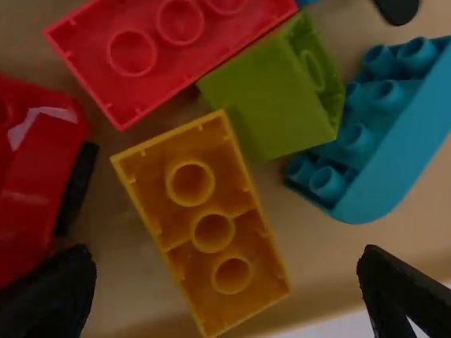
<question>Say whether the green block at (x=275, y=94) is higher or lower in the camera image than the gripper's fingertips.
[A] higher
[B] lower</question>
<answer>A</answer>
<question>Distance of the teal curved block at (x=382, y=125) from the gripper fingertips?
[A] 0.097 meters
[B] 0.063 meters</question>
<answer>B</answer>
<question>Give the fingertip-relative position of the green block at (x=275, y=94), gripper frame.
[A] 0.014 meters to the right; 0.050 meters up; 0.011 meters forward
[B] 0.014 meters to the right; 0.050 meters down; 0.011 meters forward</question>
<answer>A</answer>
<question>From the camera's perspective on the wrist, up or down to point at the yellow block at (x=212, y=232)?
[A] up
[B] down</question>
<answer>A</answer>
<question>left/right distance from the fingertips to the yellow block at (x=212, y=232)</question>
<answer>0.004 meters to the left</answer>
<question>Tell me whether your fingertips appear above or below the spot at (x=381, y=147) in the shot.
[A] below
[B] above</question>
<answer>A</answer>
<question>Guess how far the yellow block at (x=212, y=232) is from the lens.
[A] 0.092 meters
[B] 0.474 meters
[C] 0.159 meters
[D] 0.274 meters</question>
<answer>A</answer>
